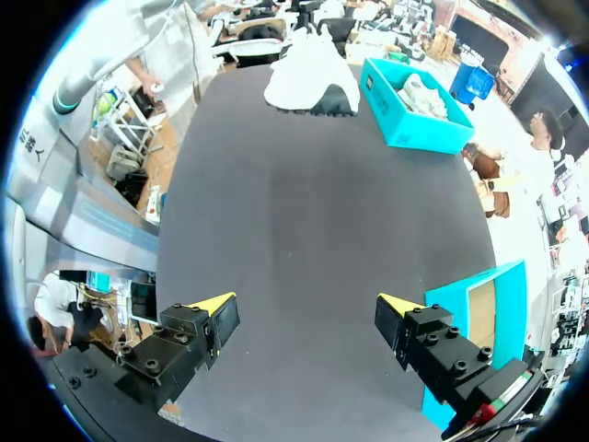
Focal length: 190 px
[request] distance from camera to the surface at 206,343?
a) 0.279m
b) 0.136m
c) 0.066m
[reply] c)
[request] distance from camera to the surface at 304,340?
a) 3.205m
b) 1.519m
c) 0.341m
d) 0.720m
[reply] c)
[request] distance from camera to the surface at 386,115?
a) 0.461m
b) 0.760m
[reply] a)
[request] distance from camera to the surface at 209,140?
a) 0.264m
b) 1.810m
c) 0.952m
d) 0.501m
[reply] d)
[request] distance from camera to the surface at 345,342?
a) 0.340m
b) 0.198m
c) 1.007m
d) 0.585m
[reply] a)
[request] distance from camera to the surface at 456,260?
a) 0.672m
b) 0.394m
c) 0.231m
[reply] b)
